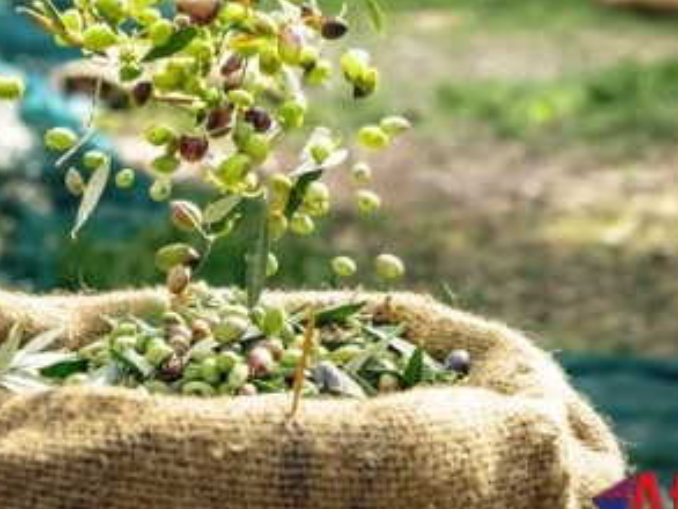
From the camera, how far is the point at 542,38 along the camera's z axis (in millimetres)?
12519

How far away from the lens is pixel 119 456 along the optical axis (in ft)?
6.19

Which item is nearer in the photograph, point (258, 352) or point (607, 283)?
point (258, 352)

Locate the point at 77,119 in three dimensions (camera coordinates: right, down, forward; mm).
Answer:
(-1100, -569, 8267)

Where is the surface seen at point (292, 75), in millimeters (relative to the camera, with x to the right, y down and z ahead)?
(-50, -194, 2138)

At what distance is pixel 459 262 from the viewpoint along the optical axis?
23.7ft

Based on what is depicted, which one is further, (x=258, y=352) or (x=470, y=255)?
(x=470, y=255)

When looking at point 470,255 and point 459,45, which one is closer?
point 470,255

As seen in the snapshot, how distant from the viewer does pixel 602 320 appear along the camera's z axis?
6.54 m

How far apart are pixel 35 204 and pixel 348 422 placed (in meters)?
5.39

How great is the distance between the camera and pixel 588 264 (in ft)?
23.8

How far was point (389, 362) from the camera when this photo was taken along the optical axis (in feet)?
7.58

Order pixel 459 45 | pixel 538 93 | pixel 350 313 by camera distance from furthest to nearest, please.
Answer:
1. pixel 459 45
2. pixel 538 93
3. pixel 350 313

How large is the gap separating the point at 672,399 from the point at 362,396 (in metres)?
3.38

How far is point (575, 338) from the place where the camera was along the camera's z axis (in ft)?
20.7

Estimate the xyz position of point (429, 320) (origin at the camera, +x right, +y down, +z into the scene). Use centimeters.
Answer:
(11, 8, 246)

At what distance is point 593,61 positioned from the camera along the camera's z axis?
11737 millimetres

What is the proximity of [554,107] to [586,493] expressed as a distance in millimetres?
7938

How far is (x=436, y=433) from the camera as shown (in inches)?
78.4

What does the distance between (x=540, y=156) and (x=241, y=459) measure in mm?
7269

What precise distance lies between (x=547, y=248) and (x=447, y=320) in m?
5.09

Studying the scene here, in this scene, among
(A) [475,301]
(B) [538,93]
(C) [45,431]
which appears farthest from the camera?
(B) [538,93]

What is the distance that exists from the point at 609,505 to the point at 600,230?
5.67m
